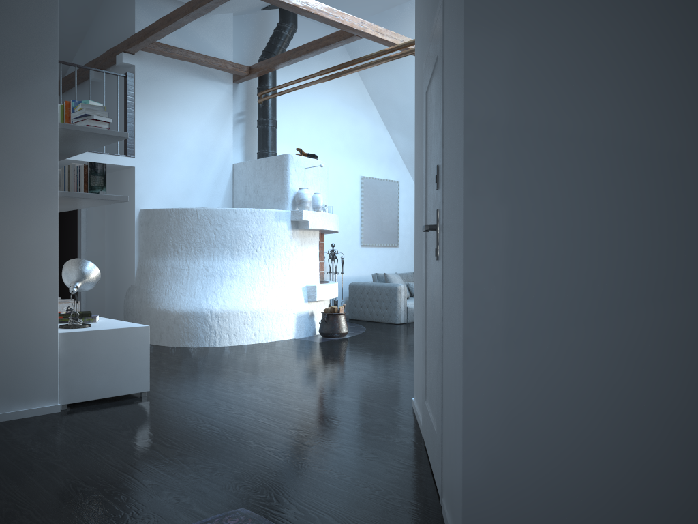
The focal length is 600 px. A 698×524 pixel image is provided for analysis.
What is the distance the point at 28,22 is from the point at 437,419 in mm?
3419

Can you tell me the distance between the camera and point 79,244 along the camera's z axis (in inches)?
310

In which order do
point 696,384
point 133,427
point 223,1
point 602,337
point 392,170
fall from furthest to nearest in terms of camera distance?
point 392,170, point 223,1, point 133,427, point 602,337, point 696,384

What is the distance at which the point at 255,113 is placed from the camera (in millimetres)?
8876

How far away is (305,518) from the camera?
7.55 feet

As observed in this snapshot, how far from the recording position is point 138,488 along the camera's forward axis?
2596 mm

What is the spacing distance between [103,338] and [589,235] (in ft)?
11.4

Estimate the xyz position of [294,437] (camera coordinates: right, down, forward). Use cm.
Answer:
(-30, 97, 336)

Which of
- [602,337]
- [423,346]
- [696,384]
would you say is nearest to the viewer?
[696,384]

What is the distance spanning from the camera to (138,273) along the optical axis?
7.41m

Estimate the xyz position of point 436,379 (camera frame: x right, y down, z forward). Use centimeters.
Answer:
(39, 52, 269)

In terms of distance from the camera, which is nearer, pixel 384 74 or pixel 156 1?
pixel 156 1

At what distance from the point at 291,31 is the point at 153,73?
2.05 meters

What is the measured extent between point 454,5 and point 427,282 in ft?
4.89

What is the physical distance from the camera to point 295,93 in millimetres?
9397

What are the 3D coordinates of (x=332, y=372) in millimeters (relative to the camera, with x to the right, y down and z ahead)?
(-140, 962, 5282)

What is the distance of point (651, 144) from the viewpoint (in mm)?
1468

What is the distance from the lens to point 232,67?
8040 mm

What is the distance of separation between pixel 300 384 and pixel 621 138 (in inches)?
144

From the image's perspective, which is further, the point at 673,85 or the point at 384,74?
the point at 384,74

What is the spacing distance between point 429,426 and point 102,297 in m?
6.29

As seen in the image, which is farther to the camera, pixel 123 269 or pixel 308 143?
pixel 308 143

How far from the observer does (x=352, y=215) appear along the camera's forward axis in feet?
33.7
